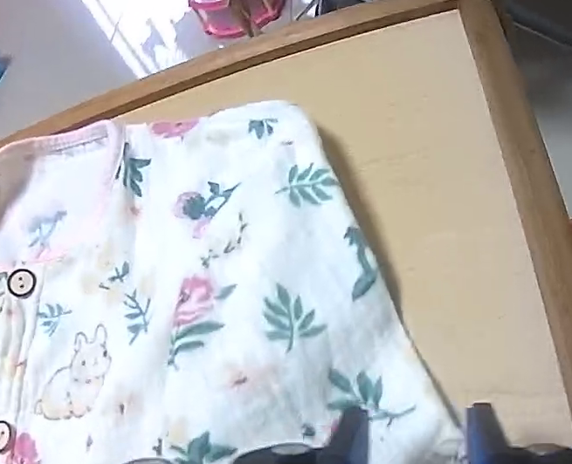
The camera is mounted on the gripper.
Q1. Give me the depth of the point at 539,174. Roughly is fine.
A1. About 23 cm

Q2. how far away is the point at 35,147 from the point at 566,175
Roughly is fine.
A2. About 62 cm

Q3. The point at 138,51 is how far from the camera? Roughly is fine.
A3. About 134 cm

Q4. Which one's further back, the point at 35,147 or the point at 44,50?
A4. The point at 44,50

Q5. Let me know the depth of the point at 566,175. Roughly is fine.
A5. About 74 cm

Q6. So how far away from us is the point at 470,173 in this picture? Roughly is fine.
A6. About 24 cm

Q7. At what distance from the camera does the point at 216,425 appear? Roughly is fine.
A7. About 20 cm

